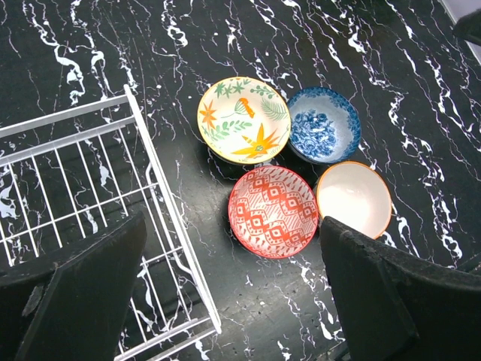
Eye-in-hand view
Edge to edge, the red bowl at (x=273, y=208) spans 0.114 m.
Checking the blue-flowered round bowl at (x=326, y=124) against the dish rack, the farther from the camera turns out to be the blue-flowered round bowl.
